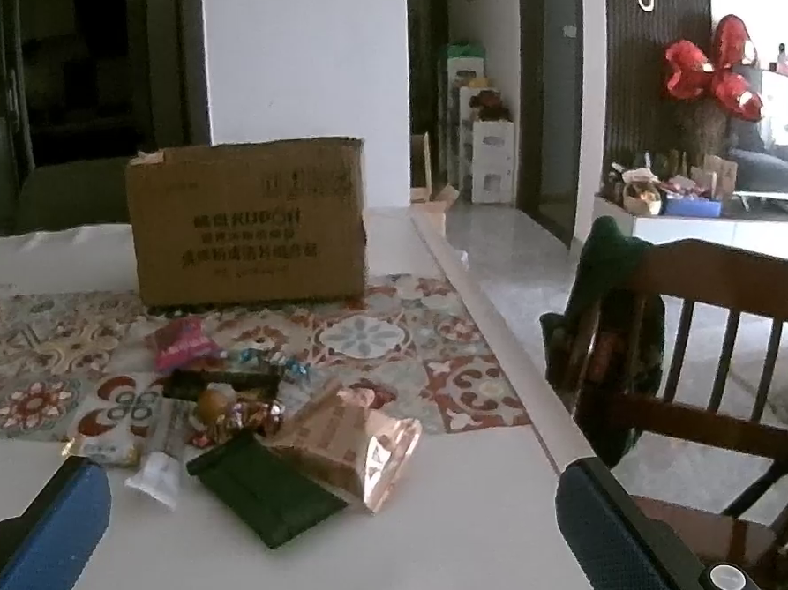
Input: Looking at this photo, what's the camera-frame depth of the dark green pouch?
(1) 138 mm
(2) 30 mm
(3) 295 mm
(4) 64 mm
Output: (3)
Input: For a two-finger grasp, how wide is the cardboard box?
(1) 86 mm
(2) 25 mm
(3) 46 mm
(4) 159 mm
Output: (4)
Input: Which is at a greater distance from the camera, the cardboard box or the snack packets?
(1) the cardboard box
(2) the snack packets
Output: (1)
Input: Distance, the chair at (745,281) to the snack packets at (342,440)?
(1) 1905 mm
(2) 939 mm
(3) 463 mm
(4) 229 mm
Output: (3)
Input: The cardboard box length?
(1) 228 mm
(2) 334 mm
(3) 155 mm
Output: (1)
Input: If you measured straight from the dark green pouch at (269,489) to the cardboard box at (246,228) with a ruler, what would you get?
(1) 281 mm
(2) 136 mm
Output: (1)
